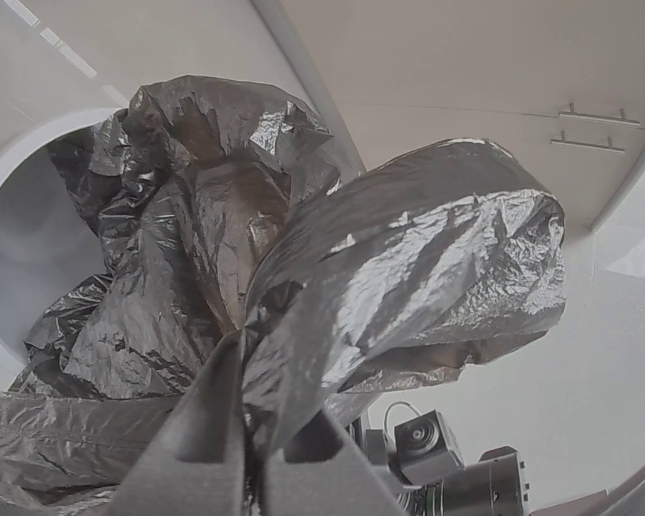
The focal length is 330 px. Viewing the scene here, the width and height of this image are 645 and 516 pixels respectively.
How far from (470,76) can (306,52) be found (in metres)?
0.361

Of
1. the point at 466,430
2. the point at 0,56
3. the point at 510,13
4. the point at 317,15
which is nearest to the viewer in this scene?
the point at 0,56

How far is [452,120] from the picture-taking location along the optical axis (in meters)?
0.625

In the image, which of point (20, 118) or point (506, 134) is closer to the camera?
point (20, 118)

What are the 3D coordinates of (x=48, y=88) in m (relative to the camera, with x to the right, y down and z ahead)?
(-0.340, -0.197, 0.272)

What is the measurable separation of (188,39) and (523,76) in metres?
0.572

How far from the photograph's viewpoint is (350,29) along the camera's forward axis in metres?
0.477

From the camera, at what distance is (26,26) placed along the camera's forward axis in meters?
0.213

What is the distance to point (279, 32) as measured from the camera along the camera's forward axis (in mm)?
594

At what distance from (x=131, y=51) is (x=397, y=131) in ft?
1.968

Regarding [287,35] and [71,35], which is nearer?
[71,35]

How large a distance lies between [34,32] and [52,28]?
25mm

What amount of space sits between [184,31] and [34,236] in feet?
1.320

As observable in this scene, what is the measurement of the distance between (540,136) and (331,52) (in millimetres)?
451

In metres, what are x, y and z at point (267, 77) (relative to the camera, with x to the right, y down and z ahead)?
(-0.111, -0.394, 0.632)

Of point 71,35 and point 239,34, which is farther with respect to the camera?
point 239,34

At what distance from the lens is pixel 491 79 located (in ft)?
1.600

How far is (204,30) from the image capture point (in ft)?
1.467

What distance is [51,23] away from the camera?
0.237 m

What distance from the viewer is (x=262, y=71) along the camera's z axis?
0.610 metres

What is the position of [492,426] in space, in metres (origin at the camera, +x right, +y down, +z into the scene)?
(0.421, 0.423, 0.763)

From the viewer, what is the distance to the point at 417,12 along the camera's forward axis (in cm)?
40.3

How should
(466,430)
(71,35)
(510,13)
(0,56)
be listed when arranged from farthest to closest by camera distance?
(466,430) > (510,13) > (71,35) > (0,56)
